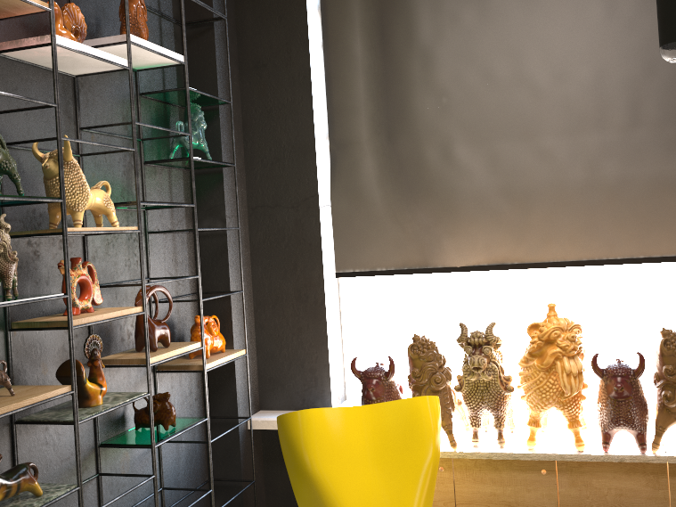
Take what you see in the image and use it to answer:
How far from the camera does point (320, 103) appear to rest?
14.8 feet

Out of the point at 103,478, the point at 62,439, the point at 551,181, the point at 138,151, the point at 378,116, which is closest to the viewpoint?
the point at 62,439

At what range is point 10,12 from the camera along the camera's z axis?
8.99 ft

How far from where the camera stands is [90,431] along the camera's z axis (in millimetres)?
3313

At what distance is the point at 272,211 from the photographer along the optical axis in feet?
14.7

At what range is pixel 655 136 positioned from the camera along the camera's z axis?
3884 mm

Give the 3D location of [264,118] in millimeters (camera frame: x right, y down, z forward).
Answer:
(-418, -775, 4480)

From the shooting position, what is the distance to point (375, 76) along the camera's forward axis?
169 inches

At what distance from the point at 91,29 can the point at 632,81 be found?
2.61 metres

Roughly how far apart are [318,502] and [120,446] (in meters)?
0.93

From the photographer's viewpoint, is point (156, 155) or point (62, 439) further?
point (156, 155)

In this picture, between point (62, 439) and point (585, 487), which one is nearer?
point (62, 439)

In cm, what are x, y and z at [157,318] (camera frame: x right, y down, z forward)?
(-89, 32, 387)

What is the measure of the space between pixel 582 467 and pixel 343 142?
2062 mm

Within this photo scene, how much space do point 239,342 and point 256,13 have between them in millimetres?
1866

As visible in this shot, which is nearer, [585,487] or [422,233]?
[585,487]

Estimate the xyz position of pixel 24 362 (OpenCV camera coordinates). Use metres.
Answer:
(-1.17, 0.40, 2.94)

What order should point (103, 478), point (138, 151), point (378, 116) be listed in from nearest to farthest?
point (103, 478), point (138, 151), point (378, 116)

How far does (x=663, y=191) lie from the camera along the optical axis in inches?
153

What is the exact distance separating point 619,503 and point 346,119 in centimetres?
235

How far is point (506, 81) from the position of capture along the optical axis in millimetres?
4081

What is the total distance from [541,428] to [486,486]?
1.19ft

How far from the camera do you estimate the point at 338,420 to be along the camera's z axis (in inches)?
119
